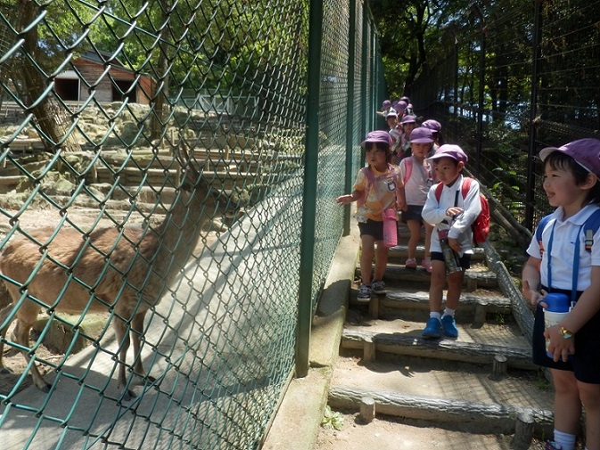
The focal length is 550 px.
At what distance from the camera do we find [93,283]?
12.5ft

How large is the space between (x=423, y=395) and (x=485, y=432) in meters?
0.51

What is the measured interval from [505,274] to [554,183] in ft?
9.32

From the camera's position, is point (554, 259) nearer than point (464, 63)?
Yes

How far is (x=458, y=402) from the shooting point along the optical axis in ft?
12.2

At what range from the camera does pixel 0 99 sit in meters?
1.54

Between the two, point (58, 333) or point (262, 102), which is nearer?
point (262, 102)

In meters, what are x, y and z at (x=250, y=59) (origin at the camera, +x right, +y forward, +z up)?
(-0.21, 2.42, 0.72)

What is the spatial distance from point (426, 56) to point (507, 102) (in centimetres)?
2068

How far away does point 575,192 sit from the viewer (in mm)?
2738

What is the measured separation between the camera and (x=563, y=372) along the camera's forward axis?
9.70ft

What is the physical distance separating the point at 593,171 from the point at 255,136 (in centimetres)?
163

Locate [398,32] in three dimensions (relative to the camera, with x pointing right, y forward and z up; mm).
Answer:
(5013, 28250, 9844)

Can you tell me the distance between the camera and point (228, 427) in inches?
107

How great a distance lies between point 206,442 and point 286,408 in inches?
36.6

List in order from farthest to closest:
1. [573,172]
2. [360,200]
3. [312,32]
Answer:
[360,200], [312,32], [573,172]

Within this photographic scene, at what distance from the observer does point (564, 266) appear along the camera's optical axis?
9.24 feet

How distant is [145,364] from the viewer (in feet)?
13.9

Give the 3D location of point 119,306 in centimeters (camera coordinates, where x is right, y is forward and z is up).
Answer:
(-124, 378, -56)

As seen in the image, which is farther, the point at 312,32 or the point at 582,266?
the point at 312,32

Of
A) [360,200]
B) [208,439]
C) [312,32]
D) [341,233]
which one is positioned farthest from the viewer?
[341,233]

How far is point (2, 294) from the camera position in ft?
16.2

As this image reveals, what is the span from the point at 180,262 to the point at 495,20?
23.9 ft
